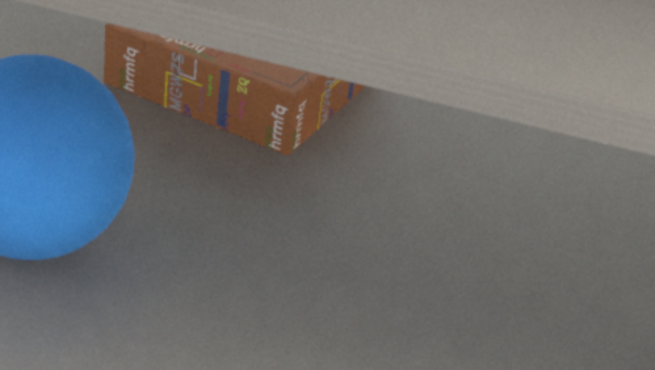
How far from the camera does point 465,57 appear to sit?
36.0 centimetres

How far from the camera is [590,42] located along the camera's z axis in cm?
37.1

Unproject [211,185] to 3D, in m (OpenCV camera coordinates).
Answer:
(-0.042, 0.000, 0.563)

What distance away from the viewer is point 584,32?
0.375m

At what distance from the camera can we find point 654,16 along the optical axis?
38.6 centimetres

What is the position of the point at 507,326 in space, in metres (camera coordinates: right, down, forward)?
(0.059, 0.046, 0.516)

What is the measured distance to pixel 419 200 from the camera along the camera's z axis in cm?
57.0

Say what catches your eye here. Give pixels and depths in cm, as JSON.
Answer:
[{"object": "ball", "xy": [30, 156], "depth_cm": 47.4}]

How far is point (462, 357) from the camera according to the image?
1.642 feet

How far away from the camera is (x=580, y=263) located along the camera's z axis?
54.9 centimetres

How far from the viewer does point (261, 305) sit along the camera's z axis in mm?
511
